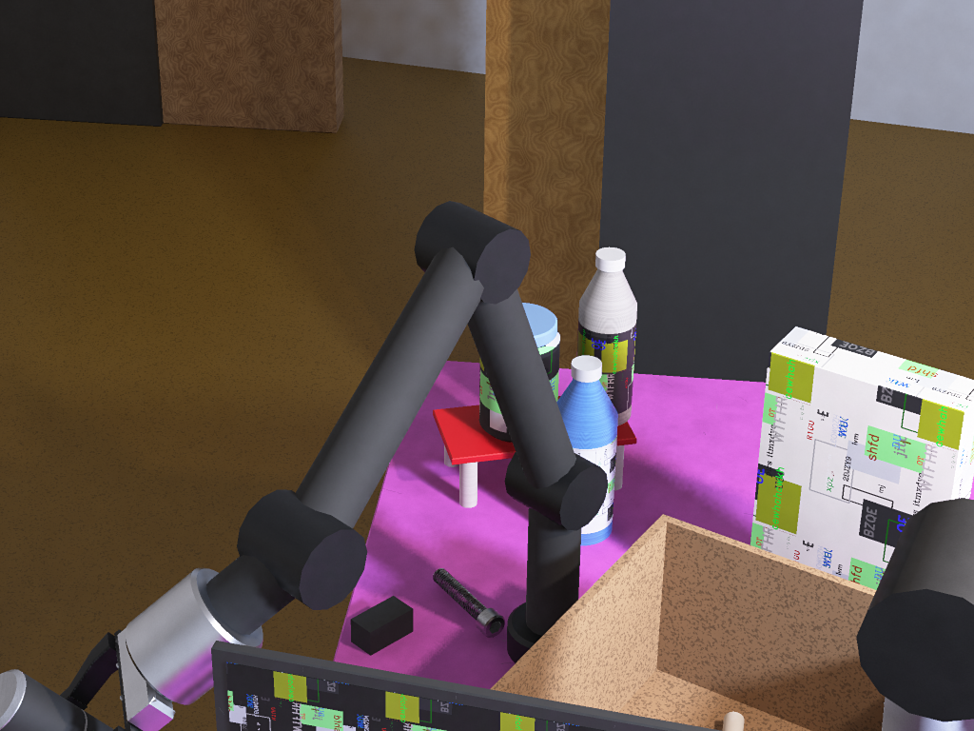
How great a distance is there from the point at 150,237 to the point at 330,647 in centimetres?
145.8

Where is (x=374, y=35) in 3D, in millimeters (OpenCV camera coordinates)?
(-285, -833, 5182)

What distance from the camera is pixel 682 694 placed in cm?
187.5

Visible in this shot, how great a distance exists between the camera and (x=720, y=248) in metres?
2.889

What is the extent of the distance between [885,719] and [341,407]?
97.68 inches

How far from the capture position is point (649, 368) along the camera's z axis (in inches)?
118.16

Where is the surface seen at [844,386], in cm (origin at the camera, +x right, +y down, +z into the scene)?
(31.0, 1.9, 177.8)

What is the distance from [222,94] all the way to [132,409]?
1264 millimetres

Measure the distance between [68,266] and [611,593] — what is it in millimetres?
2696

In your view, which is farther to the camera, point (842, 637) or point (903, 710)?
point (842, 637)

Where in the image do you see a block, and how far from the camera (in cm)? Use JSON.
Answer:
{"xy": [381, 625], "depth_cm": 191.7}

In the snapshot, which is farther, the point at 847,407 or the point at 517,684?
the point at 847,407

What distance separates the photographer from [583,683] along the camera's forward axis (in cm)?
176.2

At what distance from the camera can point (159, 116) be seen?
4832 millimetres

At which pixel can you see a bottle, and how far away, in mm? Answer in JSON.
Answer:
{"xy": [610, 327], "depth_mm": 2090}

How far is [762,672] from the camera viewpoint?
1.836m

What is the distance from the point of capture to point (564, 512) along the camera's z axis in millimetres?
1800

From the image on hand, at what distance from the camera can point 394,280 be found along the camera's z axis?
13.803 feet

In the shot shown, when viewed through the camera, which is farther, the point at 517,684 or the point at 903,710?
the point at 517,684
